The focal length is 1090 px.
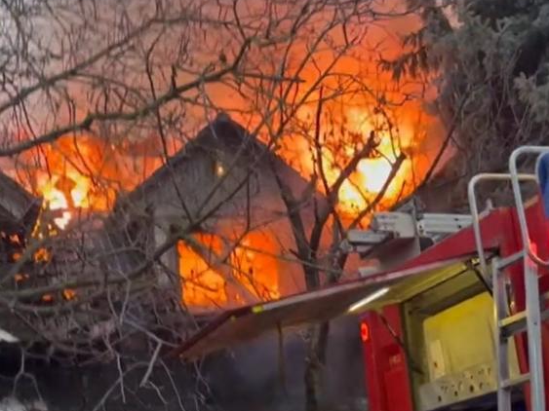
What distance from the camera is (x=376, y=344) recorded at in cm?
475

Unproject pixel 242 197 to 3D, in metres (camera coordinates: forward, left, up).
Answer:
(12.18, 0.36, 0.09)

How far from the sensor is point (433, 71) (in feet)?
45.2

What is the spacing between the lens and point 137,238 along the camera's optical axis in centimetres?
965

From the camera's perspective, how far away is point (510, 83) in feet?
41.0

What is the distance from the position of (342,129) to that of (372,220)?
7506mm

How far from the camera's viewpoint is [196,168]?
1237cm

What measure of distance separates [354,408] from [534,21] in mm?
4765

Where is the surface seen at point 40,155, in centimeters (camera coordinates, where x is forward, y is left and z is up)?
(937, 201, 43)

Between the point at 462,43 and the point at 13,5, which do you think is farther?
the point at 462,43

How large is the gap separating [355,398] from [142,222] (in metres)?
3.94

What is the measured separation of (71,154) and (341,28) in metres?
3.23

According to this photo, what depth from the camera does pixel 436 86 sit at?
1342cm

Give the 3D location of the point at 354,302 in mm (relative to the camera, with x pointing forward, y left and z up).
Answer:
(4374, -320, -388)

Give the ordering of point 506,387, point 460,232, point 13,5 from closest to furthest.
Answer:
point 506,387, point 460,232, point 13,5

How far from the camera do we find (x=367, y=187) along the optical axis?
13.0 m

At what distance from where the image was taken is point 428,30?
13.5 meters

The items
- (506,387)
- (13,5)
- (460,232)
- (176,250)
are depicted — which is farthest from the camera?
(176,250)

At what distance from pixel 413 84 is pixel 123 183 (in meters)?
5.33

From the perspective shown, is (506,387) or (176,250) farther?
(176,250)

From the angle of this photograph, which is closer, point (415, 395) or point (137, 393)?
point (415, 395)

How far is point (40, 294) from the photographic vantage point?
851cm

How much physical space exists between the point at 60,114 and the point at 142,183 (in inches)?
57.8
